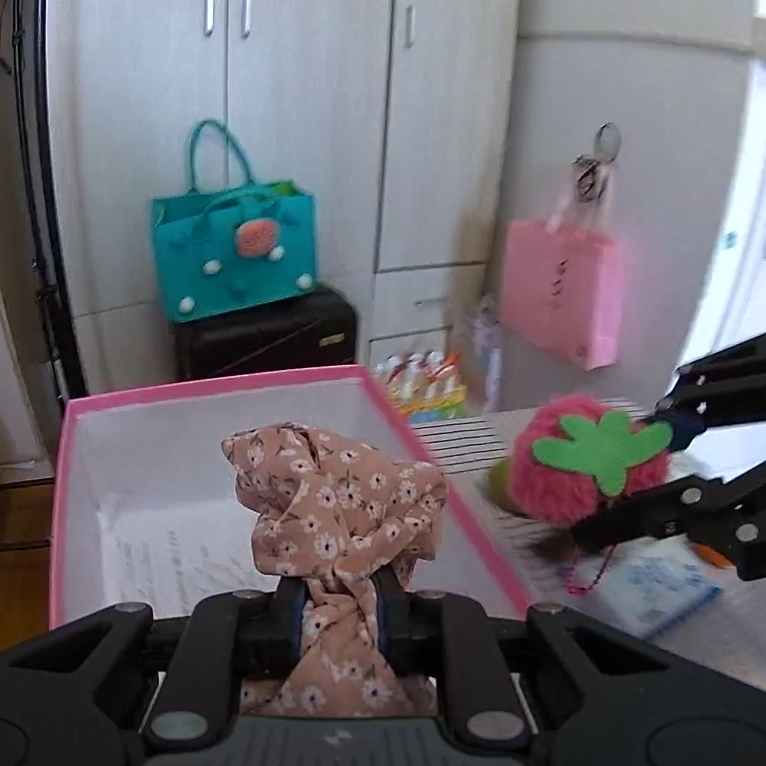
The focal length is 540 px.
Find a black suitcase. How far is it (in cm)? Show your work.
Location: (313, 330)
Edges: (174, 342), (356, 323)
Span in pixels = √((356 - 174)² + (342 - 323)²) = 183 px
Real span ≈ 35.5 cm
Distance from the camera = focal length × real span / span in pixels = 540 × 35.5 / 183 = 104.8 cm
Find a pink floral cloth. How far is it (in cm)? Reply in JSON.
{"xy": [340, 512], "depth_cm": 14.3}
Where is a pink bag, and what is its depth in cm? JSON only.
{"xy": [561, 298], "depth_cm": 103.8}
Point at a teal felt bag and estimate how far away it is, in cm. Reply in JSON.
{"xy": [236, 249], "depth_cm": 88.0}
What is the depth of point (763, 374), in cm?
17.3
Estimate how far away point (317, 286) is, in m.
1.085
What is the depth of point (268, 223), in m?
0.873
